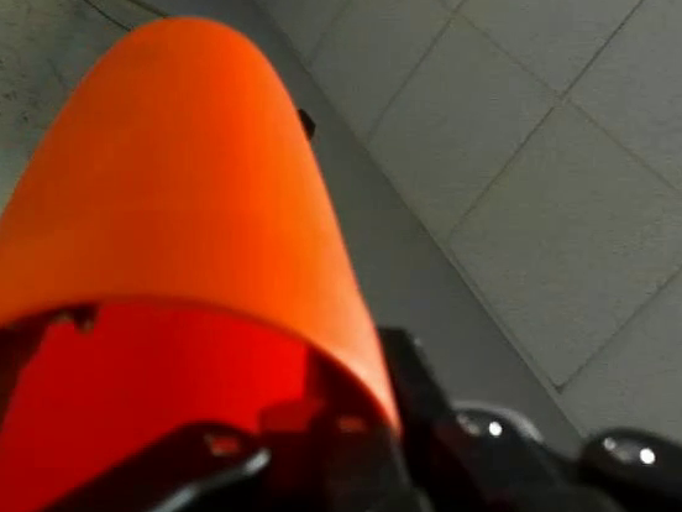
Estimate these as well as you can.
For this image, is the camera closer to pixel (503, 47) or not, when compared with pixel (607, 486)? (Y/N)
N.
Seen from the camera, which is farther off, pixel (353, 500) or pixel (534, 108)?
pixel (534, 108)
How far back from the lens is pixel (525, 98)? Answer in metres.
2.13
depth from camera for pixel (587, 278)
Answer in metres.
1.85
